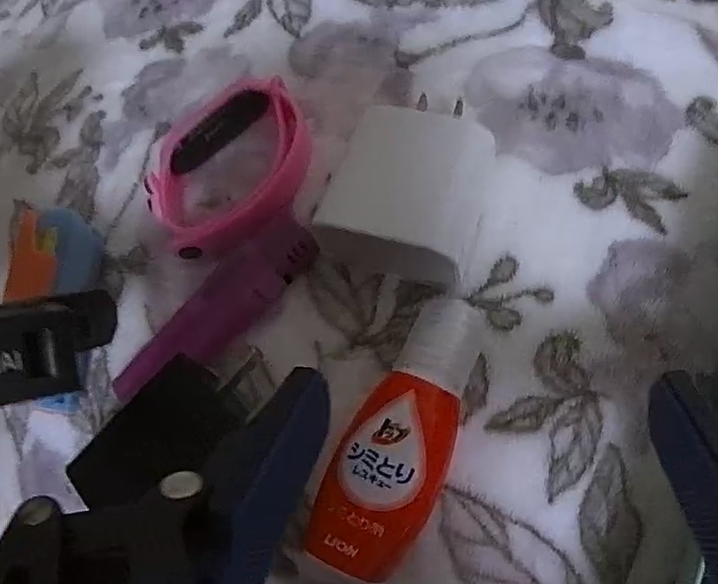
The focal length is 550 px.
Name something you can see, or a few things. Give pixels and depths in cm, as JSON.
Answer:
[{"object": "orange stain-remover bottle", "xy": [381, 462], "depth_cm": 12.5}, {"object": "white charger", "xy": [408, 194], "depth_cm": 14.1}, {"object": "pink watch", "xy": [234, 163], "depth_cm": 19.2}, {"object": "orange-and-blue toy block", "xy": [52, 257], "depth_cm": 17.1}, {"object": "purple strap", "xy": [216, 324], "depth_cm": 15.9}, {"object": "black plug", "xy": [181, 404], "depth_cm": 13.5}]

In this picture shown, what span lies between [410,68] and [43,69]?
8.30 inches

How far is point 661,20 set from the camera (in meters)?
0.170

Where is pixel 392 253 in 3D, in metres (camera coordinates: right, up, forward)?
(0.009, 0.010, 0.146)

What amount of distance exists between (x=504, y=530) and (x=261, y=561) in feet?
0.239

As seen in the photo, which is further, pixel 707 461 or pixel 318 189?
pixel 318 189

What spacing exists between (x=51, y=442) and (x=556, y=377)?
17.1 cm

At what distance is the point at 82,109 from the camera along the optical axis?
0.227 m

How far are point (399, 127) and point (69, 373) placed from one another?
110 millimetres

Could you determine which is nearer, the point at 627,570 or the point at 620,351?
the point at 627,570

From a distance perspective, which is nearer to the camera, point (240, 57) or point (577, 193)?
point (577, 193)

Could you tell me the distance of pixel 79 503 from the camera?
6.29 inches

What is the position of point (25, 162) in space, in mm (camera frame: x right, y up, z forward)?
(-165, 54, 225)

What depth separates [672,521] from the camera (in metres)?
0.119

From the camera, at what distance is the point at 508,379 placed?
0.144 metres

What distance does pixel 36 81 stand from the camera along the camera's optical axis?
0.249m

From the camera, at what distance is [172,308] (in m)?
0.176

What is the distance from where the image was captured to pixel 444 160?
0.469ft
